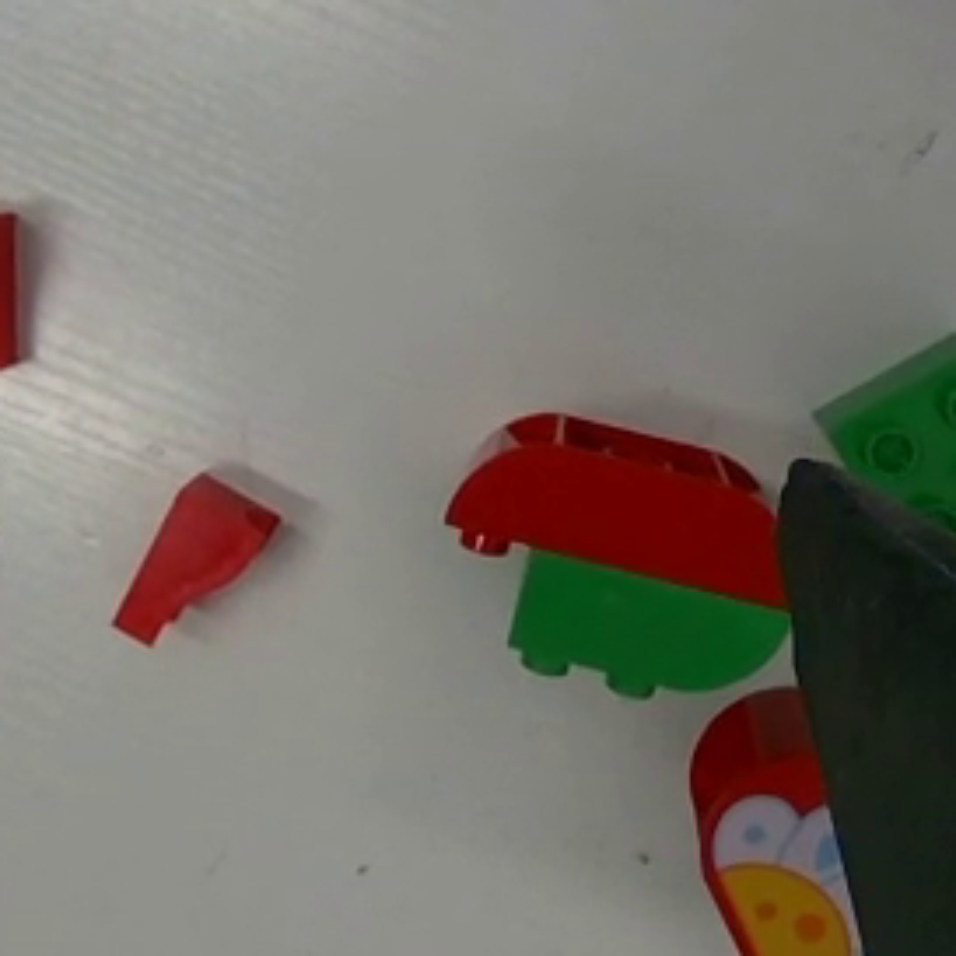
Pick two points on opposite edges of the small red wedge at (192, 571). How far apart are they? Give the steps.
Physical size ≈ 3.5 cm
Edge pixels: (150, 645), (240, 491)
Size in pixels = √((240 − 150)² + (645 − 491)²) = 178 px
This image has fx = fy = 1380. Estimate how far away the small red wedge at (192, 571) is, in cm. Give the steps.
Distance from the camera = focal length × physical size / size in pixels = 1380 × 3.5 / 178 = 27.1 cm
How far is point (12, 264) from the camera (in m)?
0.278
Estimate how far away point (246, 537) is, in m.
0.269
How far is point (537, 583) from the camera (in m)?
0.245
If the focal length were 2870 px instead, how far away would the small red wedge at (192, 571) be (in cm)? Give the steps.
Distance from the camera = focal length × physical size / size in pixels = 2870 × 3.5 / 178 = 56.4 cm
